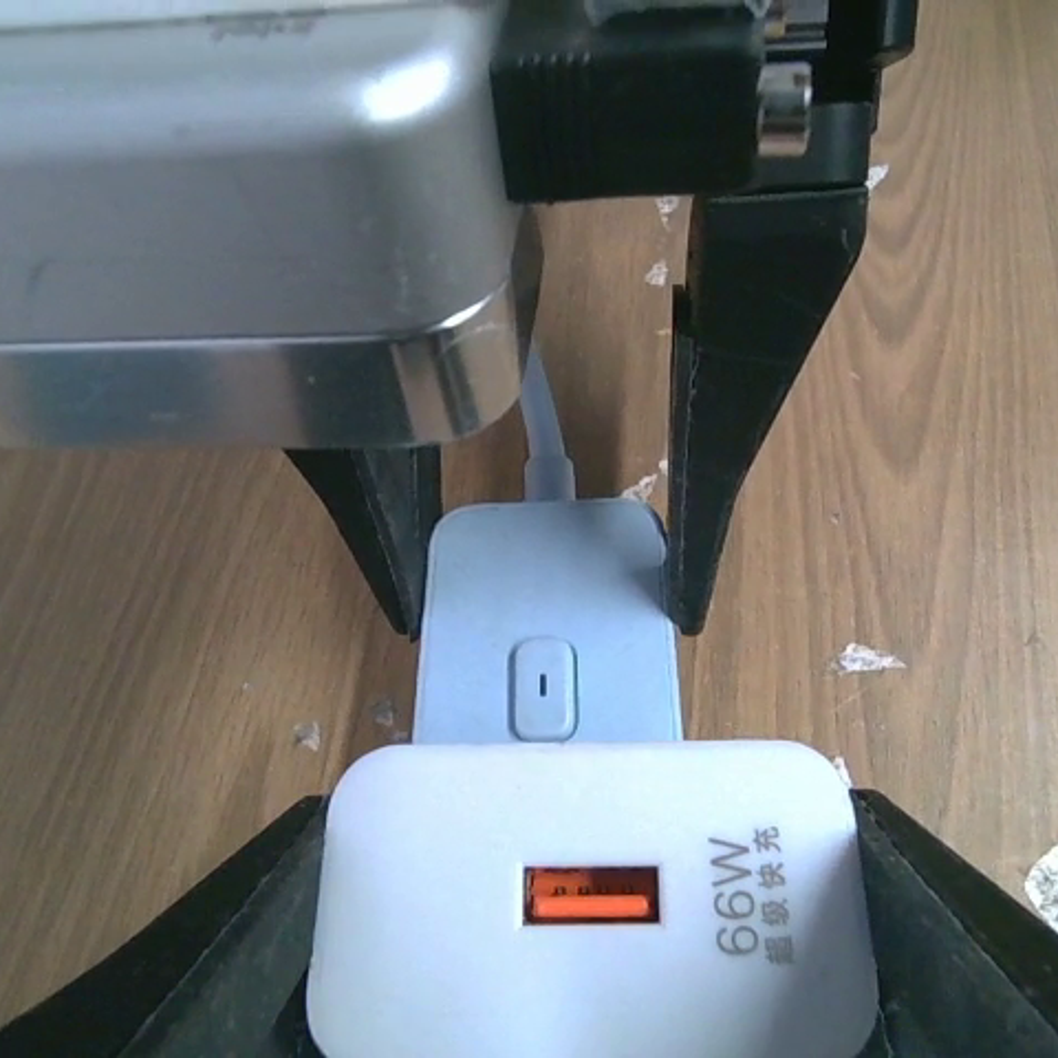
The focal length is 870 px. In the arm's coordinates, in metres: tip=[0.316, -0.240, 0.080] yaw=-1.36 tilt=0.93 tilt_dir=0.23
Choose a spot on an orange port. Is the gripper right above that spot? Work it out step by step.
Orange port: pixel (560, 893)
Spot straight below the gripper: (596, 848)
Offset right in the image ≈ -0.002 m
Offset up in the image ≈ -0.006 m
Image right, in the arm's axes = (cos(yaw), sin(yaw)) = (cos(-1.36), sin(-1.36)) = (0.209, -0.978)
Image up, in the arm's axes = (-sin(yaw), cos(yaw)) = (0.978, 0.209)
Move = offset right × image right + offset up × image up = -0.002 × (0.209, -0.978) + (-0.006) × (0.978, 0.209) = (-0.006, 0.001) m
Target = tip + move = (0.316, -0.240) + (-0.006, 0.001) = (0.310, -0.239) m
Length of the move = √((-0.006)² + 0.001²) = 0.006 m
Lined up (within 0.02 m)? 0.006 < 0.02, so yes
